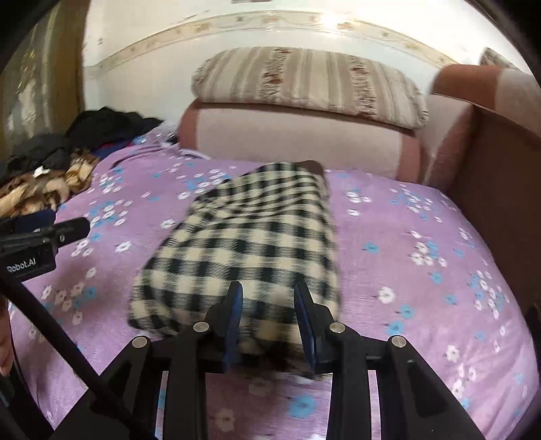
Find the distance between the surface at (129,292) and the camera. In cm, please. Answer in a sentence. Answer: Measured from the camera, the surface at (129,292) is 20.5 cm away.
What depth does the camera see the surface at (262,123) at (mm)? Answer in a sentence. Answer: From the viewpoint of this photo, the surface at (262,123) is 544 mm away.
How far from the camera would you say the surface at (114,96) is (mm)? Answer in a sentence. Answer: Looking through the camera, the surface at (114,96) is about 748 mm away.
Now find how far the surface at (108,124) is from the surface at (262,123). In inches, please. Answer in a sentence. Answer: The vector from the surface at (262,123) to the surface at (108,124) has a length of 25.8 in.
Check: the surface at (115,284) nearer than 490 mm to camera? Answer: yes
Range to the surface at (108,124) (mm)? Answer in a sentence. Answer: Along the camera's viewing axis, the surface at (108,124) is 579 mm out.
